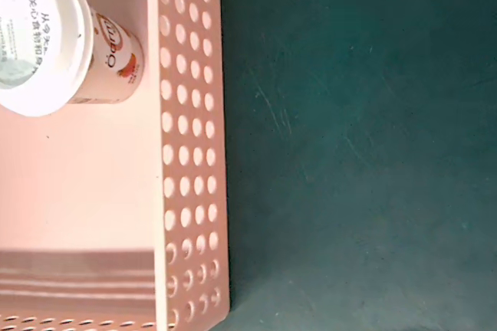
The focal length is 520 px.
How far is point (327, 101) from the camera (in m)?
0.296
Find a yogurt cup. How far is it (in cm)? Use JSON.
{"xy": [49, 54], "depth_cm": 26.1}
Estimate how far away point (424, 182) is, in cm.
27.7
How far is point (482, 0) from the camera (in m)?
0.272
